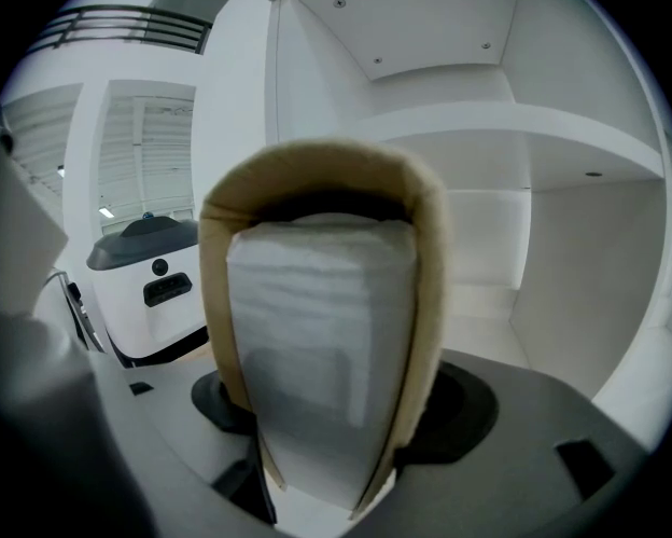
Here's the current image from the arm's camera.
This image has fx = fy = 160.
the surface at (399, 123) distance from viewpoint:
5.9cm.
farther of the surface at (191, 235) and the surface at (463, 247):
The surface at (191, 235).
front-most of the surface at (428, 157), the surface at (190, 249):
The surface at (428, 157).
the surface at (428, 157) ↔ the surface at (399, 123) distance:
23.9cm.
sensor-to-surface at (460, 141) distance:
18.4cm.
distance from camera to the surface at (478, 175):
18.9cm.
